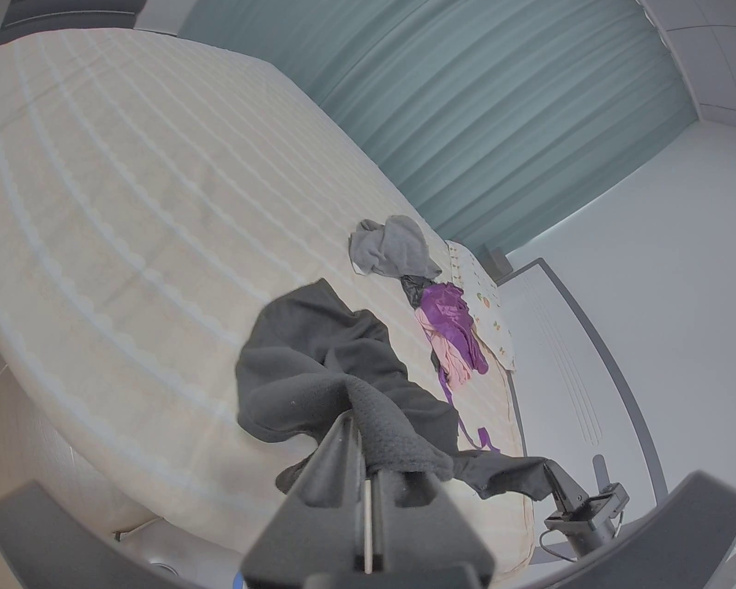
Input: For pixel <218, 459> and pixel <395, 371>, whose distance to the camera is larger?
Output: Pixel <395, 371> lies farther out.
Input: Does pixel <266, 463> appear closer to the camera than pixel <273, 140> in this picture? True or false?
Output: true
Input: So how far away from us is pixel <187, 159> in this picture?
Output: Estimated at 0.306 m.
Input: dist pixel <187, 159> to pixel <266, 463>?
Output: About 0.459 m.
Input: Estimate how far from the lens pixel <430, 117> is.
Output: Around 1.248 m.
Input: What's the camera depth reading for pixel <551, 301>?
Output: 1.044 m.
